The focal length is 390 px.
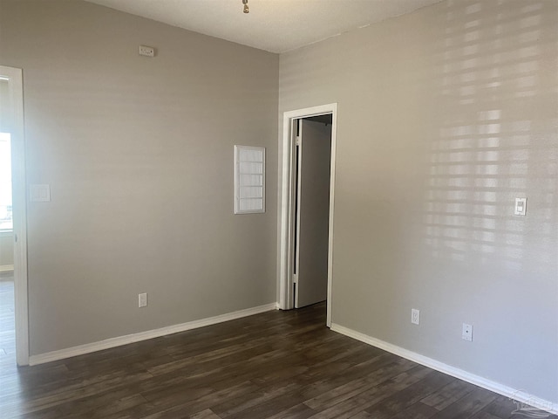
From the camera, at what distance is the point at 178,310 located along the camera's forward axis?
11.9 feet

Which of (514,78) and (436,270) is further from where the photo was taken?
(436,270)

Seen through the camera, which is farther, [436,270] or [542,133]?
[436,270]

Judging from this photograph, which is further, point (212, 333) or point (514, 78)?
point (212, 333)

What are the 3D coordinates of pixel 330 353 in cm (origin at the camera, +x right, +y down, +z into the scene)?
(42, 119, 322)

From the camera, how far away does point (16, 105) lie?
2762 millimetres

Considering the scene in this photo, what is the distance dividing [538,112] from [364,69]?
1.43 m

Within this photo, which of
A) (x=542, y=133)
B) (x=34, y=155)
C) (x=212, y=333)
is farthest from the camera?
(x=212, y=333)

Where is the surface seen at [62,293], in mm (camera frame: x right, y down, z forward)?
(-1665, 646, 2990)

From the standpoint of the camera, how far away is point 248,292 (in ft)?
13.5

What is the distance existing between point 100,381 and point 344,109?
2.92 meters

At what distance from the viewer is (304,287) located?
4.42 meters

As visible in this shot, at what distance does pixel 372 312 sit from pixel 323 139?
1985 millimetres

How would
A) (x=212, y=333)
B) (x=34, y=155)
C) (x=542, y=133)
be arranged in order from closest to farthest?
(x=542, y=133), (x=34, y=155), (x=212, y=333)

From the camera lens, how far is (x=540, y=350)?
7.97 feet

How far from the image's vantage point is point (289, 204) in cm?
423

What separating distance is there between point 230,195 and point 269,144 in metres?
0.73

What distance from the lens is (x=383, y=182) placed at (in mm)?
3277

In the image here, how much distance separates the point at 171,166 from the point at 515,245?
9.02 feet

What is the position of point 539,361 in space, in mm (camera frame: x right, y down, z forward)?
(1627, 951, 2434)

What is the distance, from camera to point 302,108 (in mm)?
3973

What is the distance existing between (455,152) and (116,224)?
2.71 meters

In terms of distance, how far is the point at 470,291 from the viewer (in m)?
2.75
